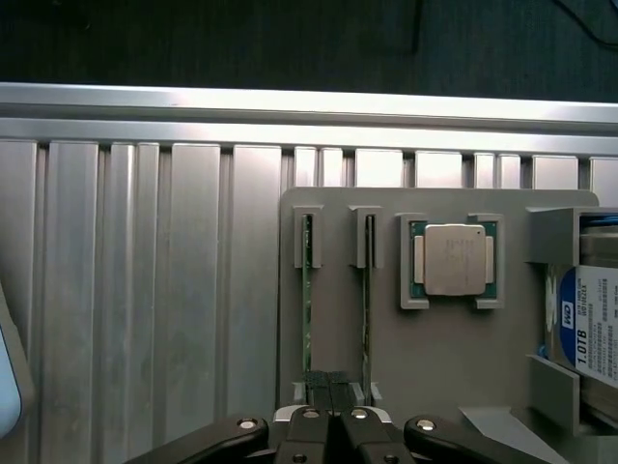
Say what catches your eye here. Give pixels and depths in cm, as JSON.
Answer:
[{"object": "hard drive", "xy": [591, 328], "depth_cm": 20.0}, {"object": "grey parts holder", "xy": [386, 328], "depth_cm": 24.0}, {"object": "processor", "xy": [455, 260], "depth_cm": 22.8}, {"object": "ram", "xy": [308, 289], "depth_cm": 22.9}]

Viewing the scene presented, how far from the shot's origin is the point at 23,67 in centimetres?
106.0

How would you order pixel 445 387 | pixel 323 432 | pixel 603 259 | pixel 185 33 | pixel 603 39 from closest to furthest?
pixel 323 432 → pixel 603 259 → pixel 445 387 → pixel 185 33 → pixel 603 39

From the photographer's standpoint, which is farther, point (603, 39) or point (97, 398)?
point (603, 39)

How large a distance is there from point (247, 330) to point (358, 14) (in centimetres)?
114.2

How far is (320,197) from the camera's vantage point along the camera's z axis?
242 mm

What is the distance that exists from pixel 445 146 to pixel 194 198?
6.66 inches

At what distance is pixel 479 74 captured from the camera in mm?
1131

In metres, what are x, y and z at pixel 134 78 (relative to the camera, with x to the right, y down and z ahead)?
(-0.494, -0.449, 1.074)

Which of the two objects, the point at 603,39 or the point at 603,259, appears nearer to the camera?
the point at 603,259

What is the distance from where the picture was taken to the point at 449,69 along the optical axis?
3.694 ft

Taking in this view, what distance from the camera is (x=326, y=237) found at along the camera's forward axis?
24.1 cm

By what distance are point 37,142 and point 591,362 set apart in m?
0.354

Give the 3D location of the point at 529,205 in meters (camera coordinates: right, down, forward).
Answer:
(0.144, -0.020, 0.246)

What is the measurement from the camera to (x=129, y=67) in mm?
1074

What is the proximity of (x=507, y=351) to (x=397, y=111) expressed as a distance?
0.172m

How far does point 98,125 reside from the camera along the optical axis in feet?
0.805

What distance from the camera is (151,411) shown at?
24.4 centimetres
